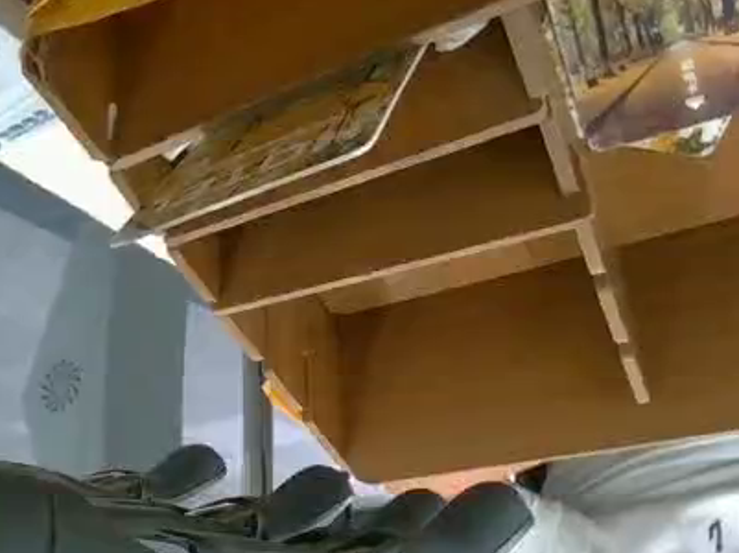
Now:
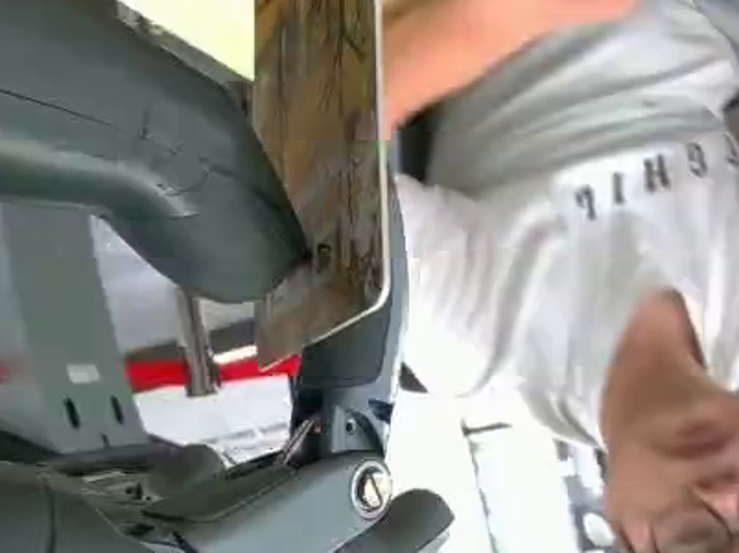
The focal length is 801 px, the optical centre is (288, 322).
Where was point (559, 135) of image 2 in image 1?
[687, 465]
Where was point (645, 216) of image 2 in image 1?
out of view
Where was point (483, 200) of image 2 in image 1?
[607, 524]
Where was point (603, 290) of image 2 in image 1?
out of view
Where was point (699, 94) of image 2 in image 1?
out of view
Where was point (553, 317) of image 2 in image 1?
out of view
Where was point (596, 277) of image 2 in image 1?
out of view
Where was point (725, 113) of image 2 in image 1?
out of view
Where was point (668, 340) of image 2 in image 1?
out of view
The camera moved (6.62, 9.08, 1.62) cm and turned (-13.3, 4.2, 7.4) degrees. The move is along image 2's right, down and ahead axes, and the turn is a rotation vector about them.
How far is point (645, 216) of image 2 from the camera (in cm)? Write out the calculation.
In image 1: out of view, so can't triangulate
Estimated depth ≈ 77.9 cm
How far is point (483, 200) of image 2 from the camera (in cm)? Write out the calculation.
In image 1: (607, 524)
Lens distortion: small
Corrected for the turn = (607, 524) rotated by (13.3, -4.2, -7.4) degrees = (544, 295)
Parallax in y = 295 - 200 = 95 px
Pixels from centre = 295 - 322 = -27 px
Depth = (focal length · move down - pixels from centre · move ahead) / parallax = (801 · 9.08 - (-27) · 1.62) / 95 = (7273.08 - (-43.74)) / 95 = 7316.82 / 95 = 77.0 cm
